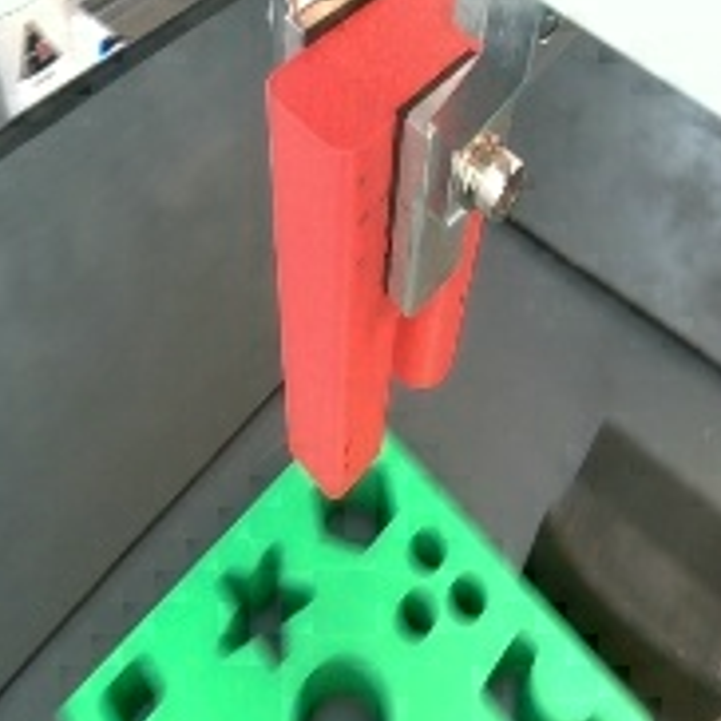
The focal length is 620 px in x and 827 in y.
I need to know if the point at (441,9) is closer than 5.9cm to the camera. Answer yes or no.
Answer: no
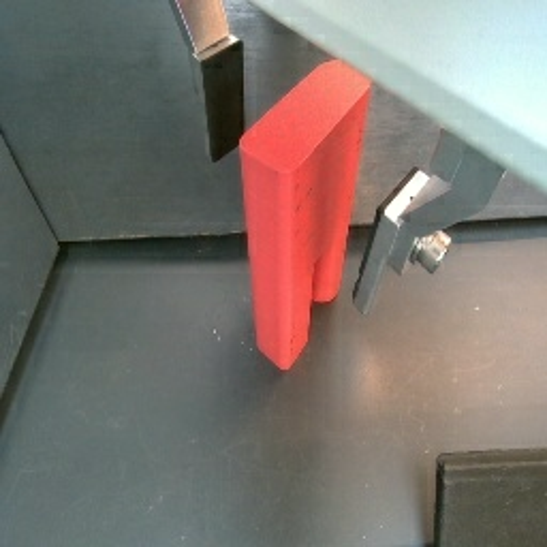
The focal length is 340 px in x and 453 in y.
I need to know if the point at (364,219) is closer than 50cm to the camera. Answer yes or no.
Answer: yes
